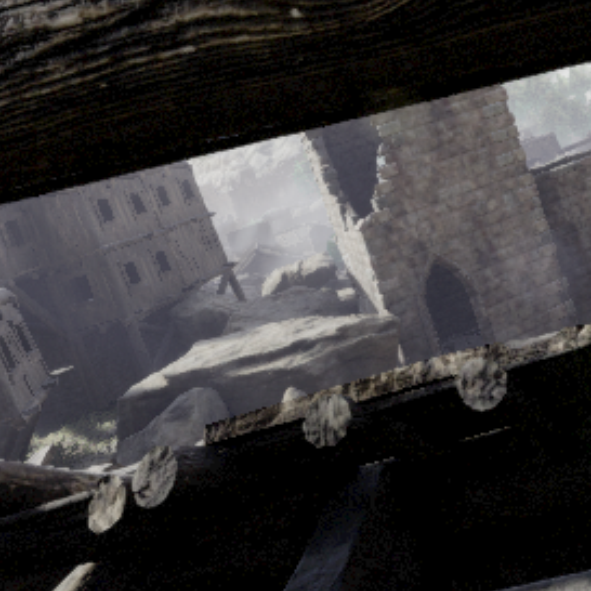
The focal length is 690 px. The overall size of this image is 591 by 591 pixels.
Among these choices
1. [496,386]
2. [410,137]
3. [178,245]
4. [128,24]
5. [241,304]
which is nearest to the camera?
[128,24]

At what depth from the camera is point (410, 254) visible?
21.5 metres

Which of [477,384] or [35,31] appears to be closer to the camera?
[35,31]

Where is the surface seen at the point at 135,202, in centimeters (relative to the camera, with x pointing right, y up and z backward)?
(-671, 430, -3246)

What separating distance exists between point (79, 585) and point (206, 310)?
78.0ft

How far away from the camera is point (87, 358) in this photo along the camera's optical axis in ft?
98.6

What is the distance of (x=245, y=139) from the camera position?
1.27 meters

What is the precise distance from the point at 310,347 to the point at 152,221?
14.7 metres

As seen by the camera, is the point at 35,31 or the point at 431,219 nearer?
the point at 35,31

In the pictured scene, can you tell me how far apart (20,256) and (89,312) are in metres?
3.22

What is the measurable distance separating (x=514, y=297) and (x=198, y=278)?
55.6ft

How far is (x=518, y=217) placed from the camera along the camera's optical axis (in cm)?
2171

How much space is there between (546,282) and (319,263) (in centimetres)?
1886

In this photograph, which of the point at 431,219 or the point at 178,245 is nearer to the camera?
the point at 431,219

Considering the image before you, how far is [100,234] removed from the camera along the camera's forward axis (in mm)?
29196

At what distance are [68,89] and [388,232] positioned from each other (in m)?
20.6

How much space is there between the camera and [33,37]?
3.85ft

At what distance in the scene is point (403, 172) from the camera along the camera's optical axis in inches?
836

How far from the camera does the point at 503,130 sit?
21.3m

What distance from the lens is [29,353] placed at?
74.8 feet

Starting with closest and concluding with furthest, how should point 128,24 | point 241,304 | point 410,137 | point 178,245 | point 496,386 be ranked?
point 128,24
point 496,386
point 410,137
point 241,304
point 178,245

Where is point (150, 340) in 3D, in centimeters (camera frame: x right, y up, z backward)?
(-608, -173, -3403)

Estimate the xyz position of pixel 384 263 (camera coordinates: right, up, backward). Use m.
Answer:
(2.80, 1.04, -21.51)
